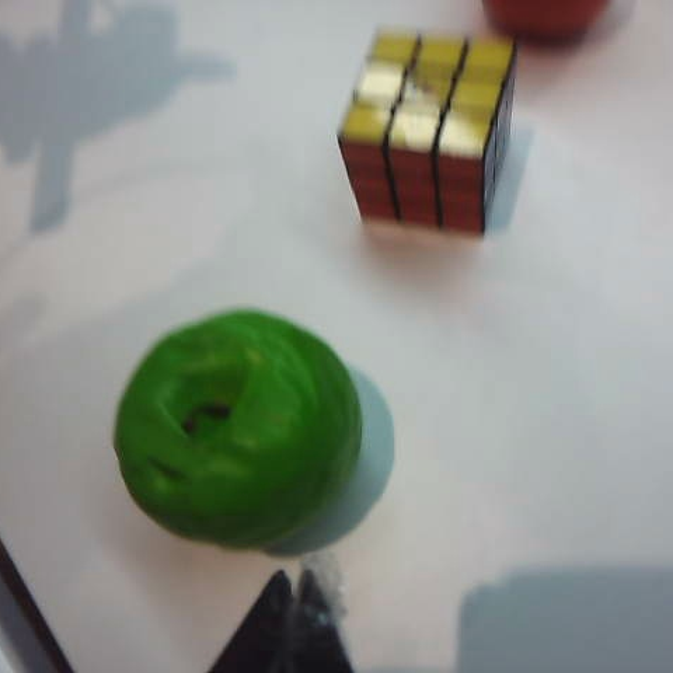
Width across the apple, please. approx. 0.076 m
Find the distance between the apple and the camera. approx. 0.188 m
